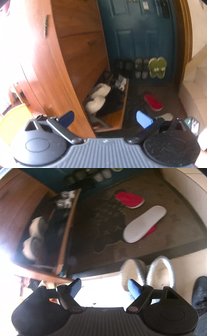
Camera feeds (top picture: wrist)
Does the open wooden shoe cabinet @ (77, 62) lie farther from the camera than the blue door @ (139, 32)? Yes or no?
no

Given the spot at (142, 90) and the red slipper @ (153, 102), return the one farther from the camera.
spot at (142, 90)

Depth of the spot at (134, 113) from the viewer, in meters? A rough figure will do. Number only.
0.85

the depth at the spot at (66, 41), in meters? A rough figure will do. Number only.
0.33

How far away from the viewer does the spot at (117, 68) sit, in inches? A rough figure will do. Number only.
45

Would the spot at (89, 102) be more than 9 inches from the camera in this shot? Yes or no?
yes

